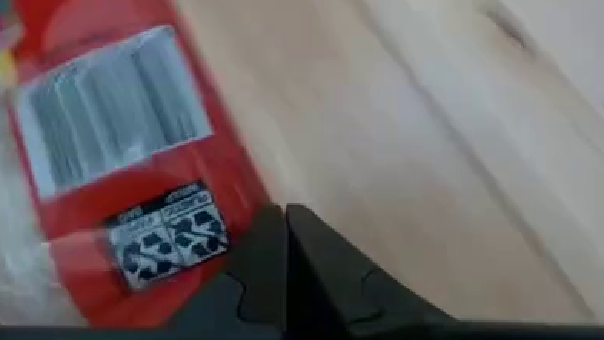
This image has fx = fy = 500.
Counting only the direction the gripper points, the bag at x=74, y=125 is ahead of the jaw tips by 0.6 inches.
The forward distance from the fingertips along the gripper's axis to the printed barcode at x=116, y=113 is 0.6 inches.
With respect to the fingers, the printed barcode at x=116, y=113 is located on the left.
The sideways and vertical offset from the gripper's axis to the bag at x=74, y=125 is 1.9 inches to the left and 0.7 inches up.
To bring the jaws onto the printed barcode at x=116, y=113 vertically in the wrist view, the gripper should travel 0.9 inches up.
